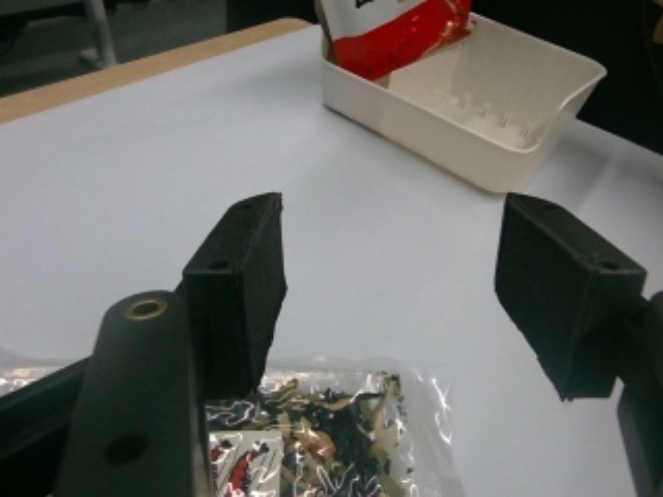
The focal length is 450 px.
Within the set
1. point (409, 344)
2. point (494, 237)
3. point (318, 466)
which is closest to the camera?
point (318, 466)

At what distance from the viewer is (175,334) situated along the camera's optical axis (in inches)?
2.75

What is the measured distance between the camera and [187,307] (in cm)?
7.8

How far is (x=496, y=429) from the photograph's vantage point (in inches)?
9.27

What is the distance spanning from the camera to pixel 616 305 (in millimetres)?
75

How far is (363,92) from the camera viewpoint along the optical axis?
1.323 feet

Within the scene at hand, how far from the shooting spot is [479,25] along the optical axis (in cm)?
43.4

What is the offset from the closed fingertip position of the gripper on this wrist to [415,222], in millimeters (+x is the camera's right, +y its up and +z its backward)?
(53, 16, -240)

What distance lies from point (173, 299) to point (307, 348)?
18.6 cm

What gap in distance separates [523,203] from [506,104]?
40.5cm

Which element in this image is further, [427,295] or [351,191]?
[351,191]

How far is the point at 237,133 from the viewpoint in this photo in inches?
16.00

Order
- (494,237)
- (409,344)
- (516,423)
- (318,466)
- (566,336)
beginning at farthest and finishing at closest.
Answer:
(494,237), (409,344), (516,423), (318,466), (566,336)

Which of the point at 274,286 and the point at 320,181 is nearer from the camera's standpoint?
the point at 274,286

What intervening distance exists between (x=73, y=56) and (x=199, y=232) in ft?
6.378

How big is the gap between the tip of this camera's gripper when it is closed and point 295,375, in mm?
147

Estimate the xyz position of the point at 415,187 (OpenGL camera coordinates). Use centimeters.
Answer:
(7.2, 5.2, -37.8)

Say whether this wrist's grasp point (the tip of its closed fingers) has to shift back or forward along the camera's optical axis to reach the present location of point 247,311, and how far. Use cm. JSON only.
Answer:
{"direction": "back", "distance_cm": 2.5}

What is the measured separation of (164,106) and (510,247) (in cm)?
39.7

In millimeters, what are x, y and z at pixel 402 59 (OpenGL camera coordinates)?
(68, 178, -419)

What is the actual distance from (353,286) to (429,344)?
0.062 m

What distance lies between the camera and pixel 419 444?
217 mm

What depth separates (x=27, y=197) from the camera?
1.052ft

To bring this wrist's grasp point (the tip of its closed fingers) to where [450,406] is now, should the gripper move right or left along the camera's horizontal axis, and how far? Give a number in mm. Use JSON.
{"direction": "right", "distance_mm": 53}

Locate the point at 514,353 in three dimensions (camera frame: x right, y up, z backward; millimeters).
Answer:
(114, -65, -271)

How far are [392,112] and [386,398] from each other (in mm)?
260

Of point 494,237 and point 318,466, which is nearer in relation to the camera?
point 318,466
